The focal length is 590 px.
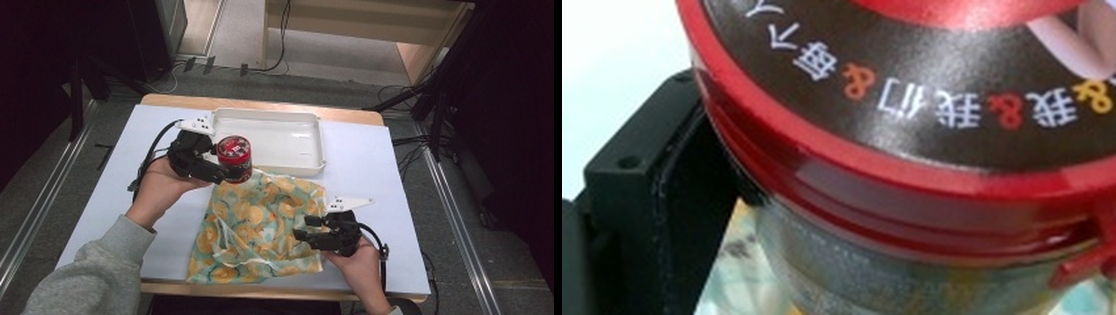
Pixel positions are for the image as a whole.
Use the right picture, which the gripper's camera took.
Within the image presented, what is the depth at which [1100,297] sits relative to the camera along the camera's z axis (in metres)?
0.270

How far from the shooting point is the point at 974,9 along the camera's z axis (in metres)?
0.060

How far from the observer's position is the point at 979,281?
6.6cm

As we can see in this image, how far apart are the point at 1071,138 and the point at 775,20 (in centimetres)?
3.2

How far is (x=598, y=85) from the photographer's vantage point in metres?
0.294

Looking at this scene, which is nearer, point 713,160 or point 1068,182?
point 1068,182

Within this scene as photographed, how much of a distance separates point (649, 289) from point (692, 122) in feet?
0.074

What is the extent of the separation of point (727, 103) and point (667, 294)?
0.031 meters

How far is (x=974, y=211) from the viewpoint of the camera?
0.053m

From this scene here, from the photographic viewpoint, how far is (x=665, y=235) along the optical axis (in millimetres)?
76

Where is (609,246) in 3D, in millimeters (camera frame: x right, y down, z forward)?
(-28, 10, 73)

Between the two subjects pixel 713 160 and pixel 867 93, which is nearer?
pixel 867 93

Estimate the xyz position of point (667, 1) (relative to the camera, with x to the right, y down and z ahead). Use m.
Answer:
(-0.095, -0.087, 0.323)

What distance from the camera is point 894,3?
60 mm

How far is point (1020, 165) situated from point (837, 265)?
27mm

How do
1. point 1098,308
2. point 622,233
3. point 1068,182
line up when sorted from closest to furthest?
point 1068,182
point 622,233
point 1098,308

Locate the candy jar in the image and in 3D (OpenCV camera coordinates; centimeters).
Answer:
(974, 63), at (1.4, -0.9, 5.7)

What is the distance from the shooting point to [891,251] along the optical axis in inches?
2.44
